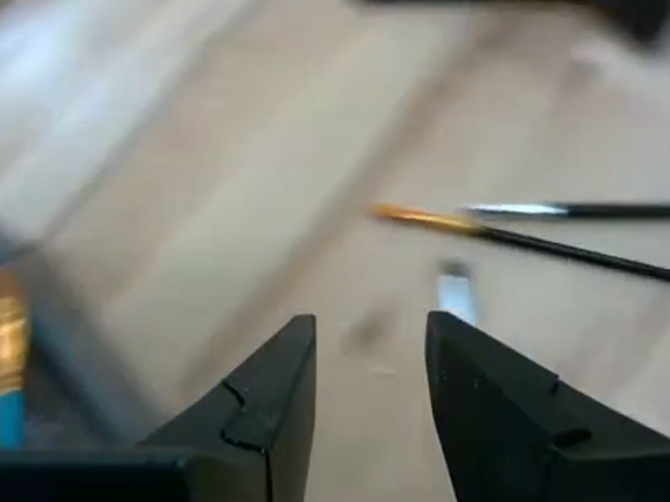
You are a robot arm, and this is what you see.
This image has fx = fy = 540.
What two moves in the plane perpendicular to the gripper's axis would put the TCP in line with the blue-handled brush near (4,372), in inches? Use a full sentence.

The in-plane displacement from the gripper axis to the blue-handled brush near (4,372) amounts to 5.4 inches left and 2.6 inches down.

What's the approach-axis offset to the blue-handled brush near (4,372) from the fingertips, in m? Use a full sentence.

Counting only the direction the gripper points, the blue-handled brush near (4,372) is ahead of the jaw tips by 0.085 meters.

